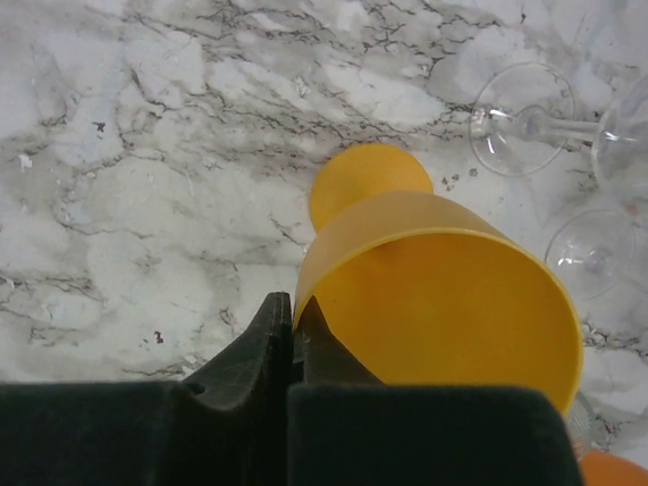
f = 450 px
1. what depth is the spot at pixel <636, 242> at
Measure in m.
Around 0.324 m.
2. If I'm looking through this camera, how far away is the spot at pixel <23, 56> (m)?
Around 0.226 m.
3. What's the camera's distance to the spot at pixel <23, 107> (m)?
Around 0.234 m.
